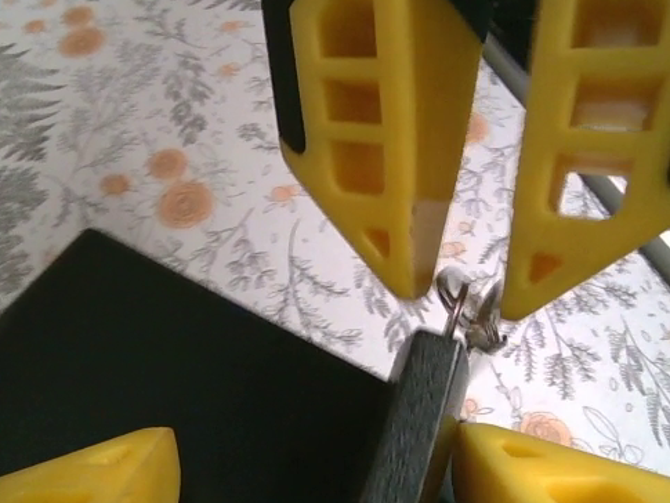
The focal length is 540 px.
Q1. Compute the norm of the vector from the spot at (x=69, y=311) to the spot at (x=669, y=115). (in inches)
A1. Estimated: 4.7 in.

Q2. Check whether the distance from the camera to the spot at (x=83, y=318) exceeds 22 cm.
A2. No

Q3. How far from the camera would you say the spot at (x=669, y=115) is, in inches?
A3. Estimated at 2.8 in.

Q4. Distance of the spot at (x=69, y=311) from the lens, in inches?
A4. 4.7 in from the camera.

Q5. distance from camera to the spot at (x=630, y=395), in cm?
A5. Roughly 28.6 cm from the viewpoint.

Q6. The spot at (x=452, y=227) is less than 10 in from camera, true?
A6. No

